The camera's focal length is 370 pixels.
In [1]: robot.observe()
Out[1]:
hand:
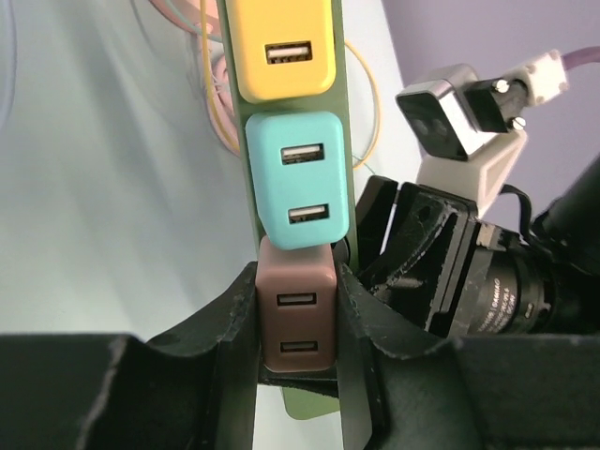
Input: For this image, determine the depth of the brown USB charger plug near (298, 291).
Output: 111 millimetres
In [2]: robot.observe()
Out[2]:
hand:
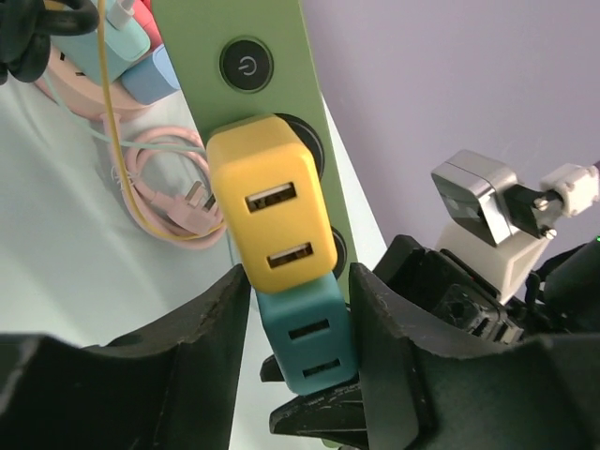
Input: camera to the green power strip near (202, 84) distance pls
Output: 110 millimetres
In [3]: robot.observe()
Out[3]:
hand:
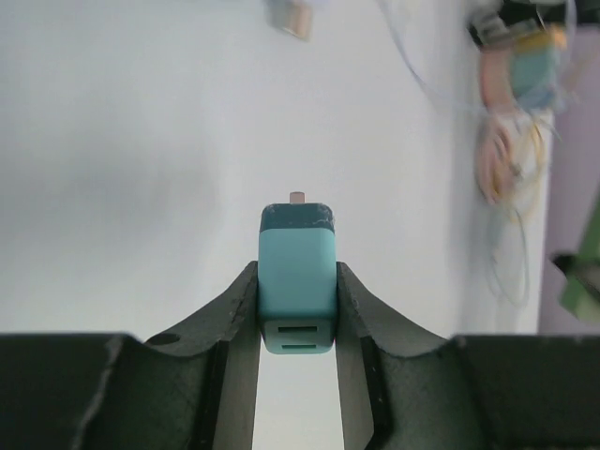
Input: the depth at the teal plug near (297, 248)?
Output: 124 millimetres
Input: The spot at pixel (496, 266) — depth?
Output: 518 millimetres
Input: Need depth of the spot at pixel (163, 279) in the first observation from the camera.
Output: 261 millimetres
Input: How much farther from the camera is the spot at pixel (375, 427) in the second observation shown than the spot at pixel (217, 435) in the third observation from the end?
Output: 29 millimetres
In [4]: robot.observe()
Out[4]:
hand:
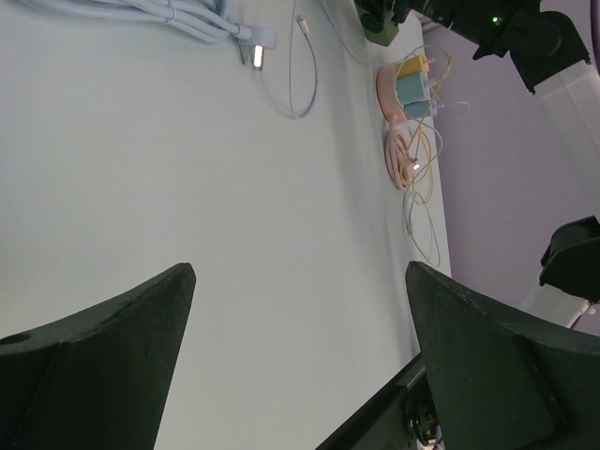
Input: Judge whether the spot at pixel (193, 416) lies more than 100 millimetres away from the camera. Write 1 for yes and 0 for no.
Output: 1
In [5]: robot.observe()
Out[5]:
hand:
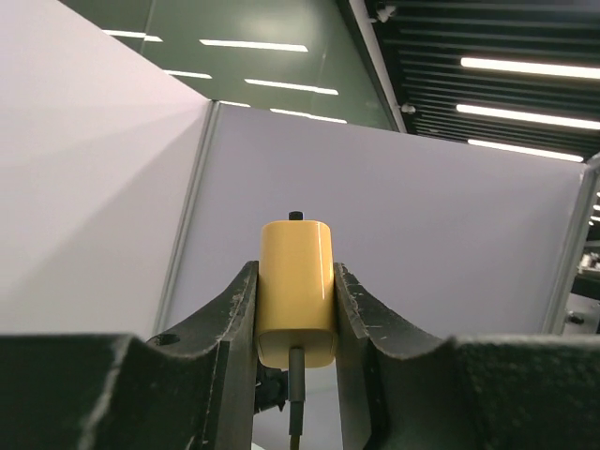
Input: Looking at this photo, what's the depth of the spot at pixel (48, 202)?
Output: 768 millimetres
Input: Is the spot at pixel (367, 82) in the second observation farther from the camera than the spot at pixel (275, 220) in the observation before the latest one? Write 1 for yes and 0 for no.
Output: 1
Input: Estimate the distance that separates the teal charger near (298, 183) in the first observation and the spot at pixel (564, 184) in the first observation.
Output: 503 millimetres
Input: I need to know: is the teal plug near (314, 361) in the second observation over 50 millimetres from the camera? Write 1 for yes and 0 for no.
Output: 1
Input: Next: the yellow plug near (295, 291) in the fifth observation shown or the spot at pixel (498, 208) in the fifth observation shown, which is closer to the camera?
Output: The yellow plug near (295, 291) in the fifth observation shown
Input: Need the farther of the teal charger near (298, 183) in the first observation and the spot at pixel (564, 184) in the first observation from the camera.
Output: The spot at pixel (564, 184) in the first observation
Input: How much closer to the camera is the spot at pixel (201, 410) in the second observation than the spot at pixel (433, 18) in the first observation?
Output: 421 millimetres
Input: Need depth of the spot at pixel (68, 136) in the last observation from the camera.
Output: 775 millimetres
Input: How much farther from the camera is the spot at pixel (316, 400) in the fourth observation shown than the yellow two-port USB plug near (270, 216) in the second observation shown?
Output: 293 millimetres
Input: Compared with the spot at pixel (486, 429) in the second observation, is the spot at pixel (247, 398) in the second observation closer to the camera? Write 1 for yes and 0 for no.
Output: 0
